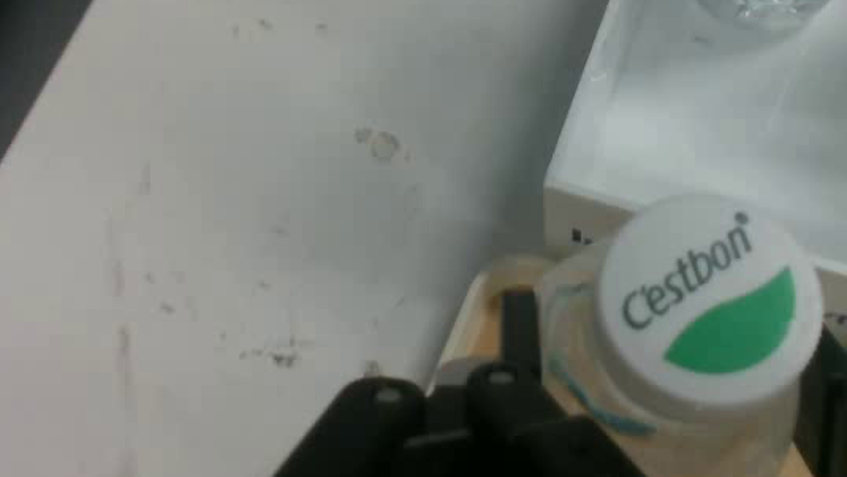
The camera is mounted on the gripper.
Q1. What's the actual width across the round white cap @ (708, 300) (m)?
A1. Probably around 0.03 m.

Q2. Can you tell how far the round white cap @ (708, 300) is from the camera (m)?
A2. I'd say 0.15 m.

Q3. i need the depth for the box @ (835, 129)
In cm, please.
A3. Approximately 39 cm.

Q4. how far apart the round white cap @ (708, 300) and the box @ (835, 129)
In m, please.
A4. roughly 0.27 m

